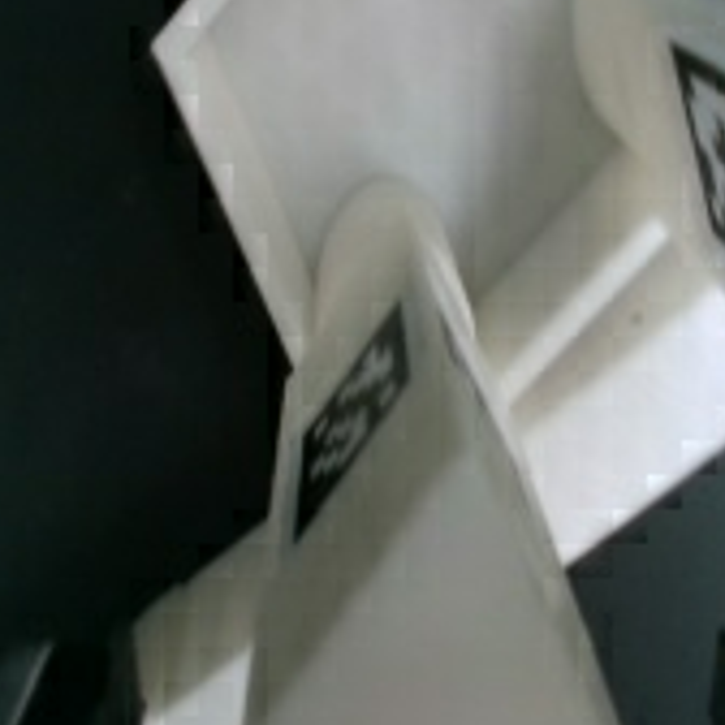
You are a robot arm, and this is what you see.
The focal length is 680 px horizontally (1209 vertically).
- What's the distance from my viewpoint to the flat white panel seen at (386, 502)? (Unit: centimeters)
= 7.5
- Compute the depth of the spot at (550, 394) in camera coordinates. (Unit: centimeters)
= 14.2
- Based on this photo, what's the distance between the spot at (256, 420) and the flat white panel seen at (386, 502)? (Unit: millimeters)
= 94
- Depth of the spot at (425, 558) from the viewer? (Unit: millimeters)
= 72
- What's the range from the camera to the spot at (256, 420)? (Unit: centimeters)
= 16.5
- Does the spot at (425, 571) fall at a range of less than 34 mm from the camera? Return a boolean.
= false
